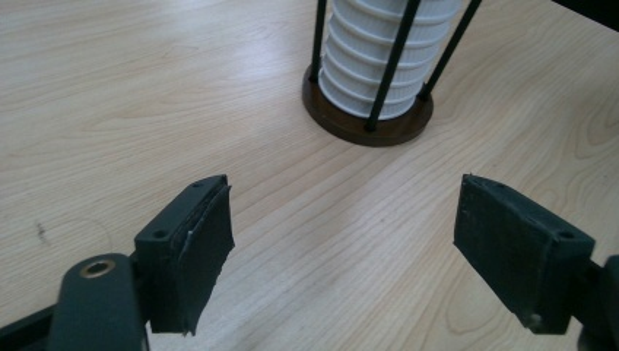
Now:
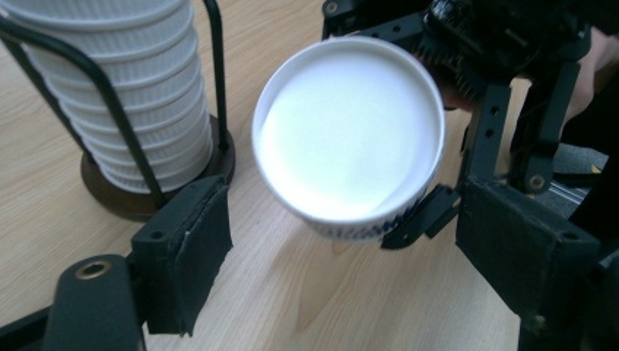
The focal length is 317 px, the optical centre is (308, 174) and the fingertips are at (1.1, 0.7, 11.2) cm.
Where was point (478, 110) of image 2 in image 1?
out of view
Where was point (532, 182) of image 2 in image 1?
out of view
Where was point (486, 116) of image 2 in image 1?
out of view
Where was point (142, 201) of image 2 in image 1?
[352, 121]
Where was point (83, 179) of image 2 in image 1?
[302, 92]
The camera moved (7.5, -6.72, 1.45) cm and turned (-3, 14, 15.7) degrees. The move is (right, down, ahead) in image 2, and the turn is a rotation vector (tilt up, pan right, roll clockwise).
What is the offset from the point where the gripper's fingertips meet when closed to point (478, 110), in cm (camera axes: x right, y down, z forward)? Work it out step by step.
In image 1: out of view, so can't triangulate
Depth by eye: about 13.2 cm
Right of the camera = (x - centre x) * depth / focal length = (478 - 308) * 13.2 / 317 = 7.1 cm
Down from the camera = (y - centre y) * depth / focal length = (110 - 174) * 13.2 / 317 = -2.7 cm
From the fingertips = (right, down, depth) - fingertips = (7.1, -2.7, 13.2) - (1.1, 0.7, 11.2) = (6.0, -3.4, 2.0) cm
Between the fingers? no
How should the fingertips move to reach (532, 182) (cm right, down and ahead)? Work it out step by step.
In image 1: out of view, so can't triangulate
Depth by eye: about 12.5 cm
Right of the camera = (x - centre x) * depth / focal length = (532 - 308) * 12.5 / 317 = 8.8 cm
Down from the camera = (y - centre y) * depth / focal length = (182 - 174) * 12.5 / 317 = 0.3 cm
From the fingertips = (right, down, depth) - fingertips = (8.8, 0.3, 12.5) - (1.1, 0.7, 11.2) = (7.7, -0.4, 1.3) cm
Between the fingers? no
